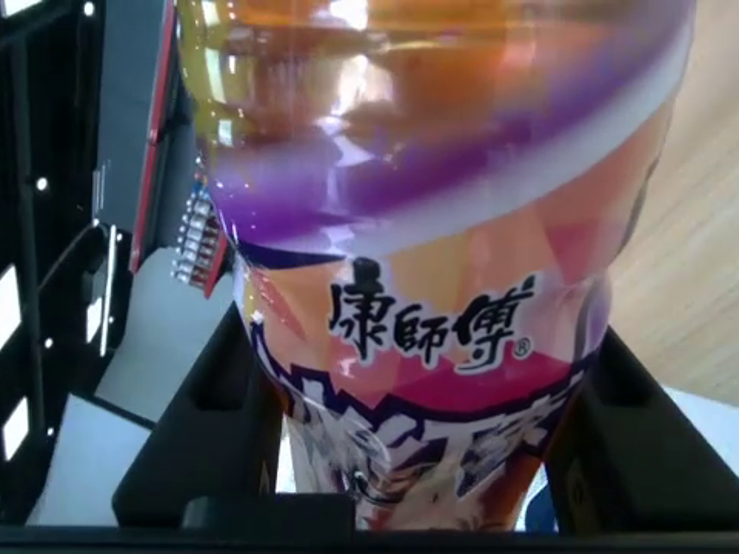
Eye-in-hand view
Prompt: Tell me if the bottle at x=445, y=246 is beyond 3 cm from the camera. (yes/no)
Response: yes

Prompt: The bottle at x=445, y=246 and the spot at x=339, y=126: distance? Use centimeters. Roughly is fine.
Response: ~2 cm

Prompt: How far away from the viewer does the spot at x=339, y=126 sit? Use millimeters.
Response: ~57 mm

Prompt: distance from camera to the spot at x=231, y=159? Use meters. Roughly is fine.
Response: ~0.07 m

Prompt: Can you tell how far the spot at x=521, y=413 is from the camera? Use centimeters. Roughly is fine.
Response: ~8 cm

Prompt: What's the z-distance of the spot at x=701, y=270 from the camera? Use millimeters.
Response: ~284 mm

